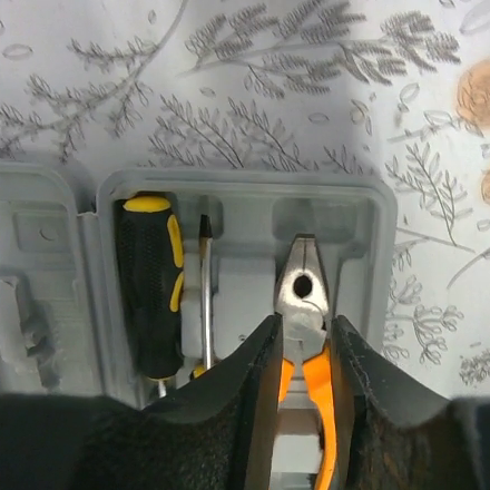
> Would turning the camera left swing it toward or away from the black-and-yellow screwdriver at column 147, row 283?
Toward
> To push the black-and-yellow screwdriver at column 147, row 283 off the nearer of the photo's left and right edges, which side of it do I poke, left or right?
Right
